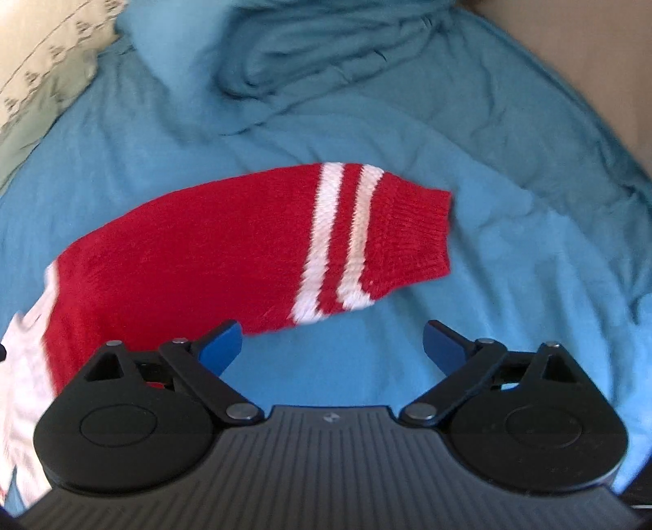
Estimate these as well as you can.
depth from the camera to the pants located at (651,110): not found
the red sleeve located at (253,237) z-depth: 25.0 cm
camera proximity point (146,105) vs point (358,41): point (358,41)
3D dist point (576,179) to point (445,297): 23.9 cm
